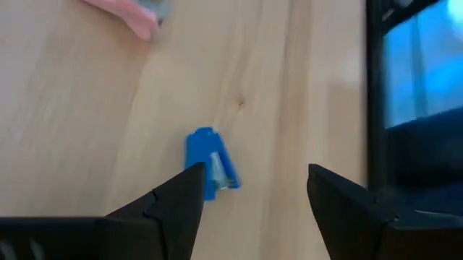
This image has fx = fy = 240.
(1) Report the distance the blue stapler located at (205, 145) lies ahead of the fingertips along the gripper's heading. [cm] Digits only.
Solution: 1.9
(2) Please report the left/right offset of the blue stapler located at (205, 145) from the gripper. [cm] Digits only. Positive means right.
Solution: -2.5
